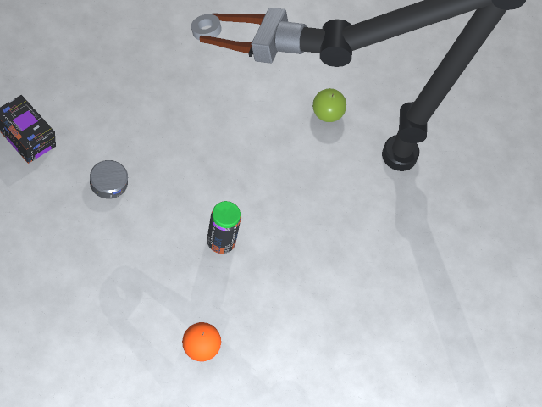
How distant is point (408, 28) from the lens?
2.221 metres

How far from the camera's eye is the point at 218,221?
95.23 inches

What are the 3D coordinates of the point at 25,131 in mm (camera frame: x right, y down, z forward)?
(-546, -161, 2551)

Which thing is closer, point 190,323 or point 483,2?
point 483,2

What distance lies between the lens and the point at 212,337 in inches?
92.75

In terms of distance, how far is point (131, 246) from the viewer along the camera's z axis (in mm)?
2514

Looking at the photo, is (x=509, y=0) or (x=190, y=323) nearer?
(x=509, y=0)

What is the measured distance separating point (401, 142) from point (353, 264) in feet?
1.005

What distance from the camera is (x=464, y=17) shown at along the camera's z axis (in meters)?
2.955

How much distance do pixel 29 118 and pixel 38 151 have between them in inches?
3.02

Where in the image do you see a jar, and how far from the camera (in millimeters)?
[223,227], 2427 millimeters

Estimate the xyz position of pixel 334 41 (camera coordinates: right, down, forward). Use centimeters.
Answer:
(12.4, -31.6, 224.5)

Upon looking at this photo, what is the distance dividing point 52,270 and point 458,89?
1.094 meters

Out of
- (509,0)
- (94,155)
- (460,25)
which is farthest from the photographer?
(460,25)

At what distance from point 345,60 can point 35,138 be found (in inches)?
29.09

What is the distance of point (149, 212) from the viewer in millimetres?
2561

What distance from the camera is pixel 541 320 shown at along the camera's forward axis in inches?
100.41

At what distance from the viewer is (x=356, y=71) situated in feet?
9.270
